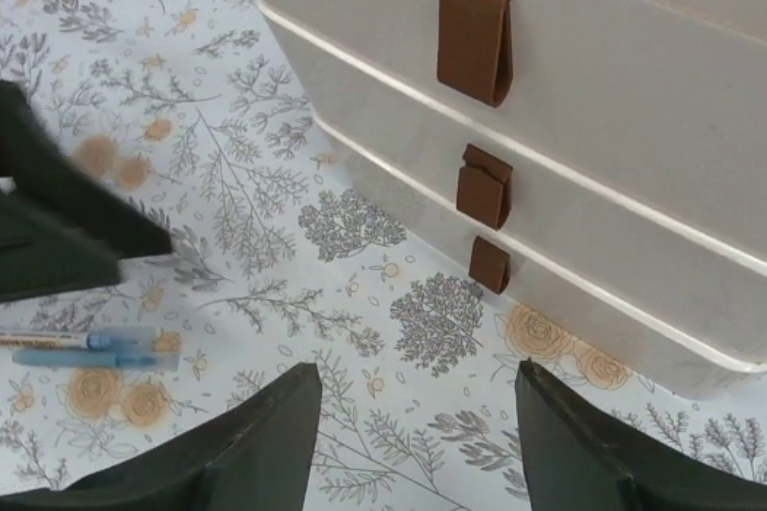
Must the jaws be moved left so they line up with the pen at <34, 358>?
Yes
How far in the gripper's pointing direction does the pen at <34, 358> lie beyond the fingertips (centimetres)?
About 13.2 centimetres
